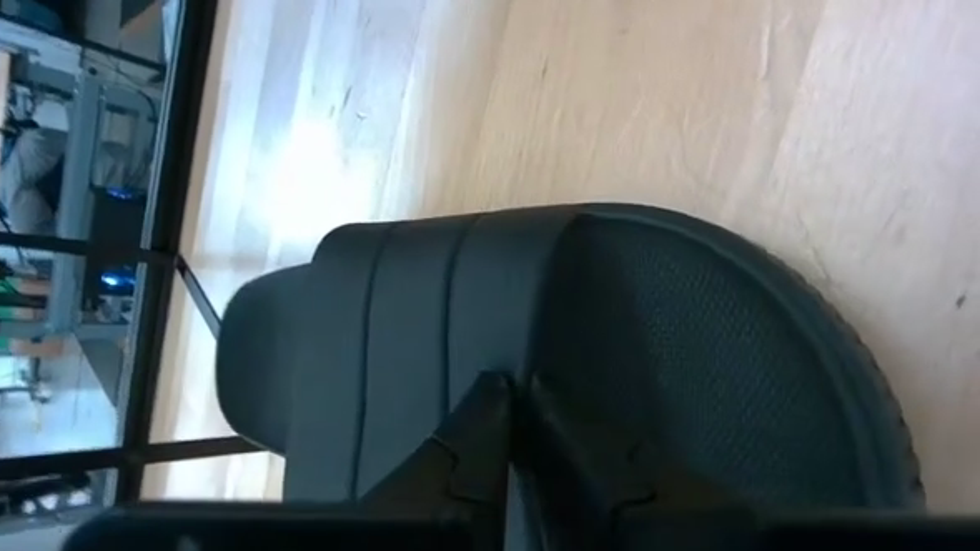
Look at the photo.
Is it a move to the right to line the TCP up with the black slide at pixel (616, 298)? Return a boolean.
True
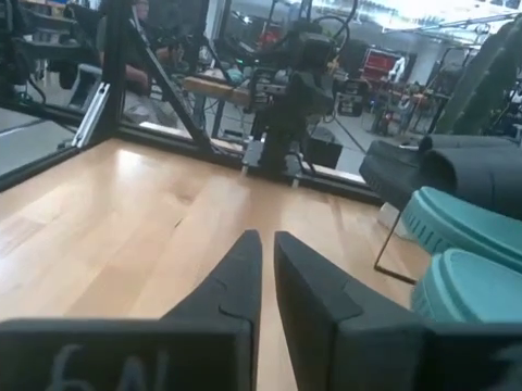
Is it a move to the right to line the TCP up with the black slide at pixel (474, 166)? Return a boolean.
True
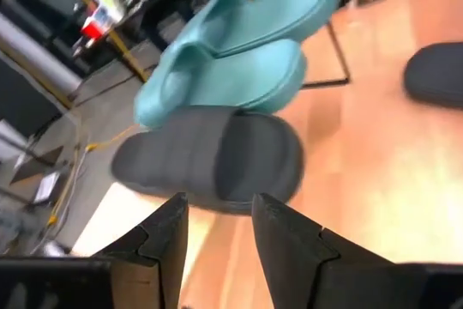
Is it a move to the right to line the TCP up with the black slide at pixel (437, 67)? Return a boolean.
True
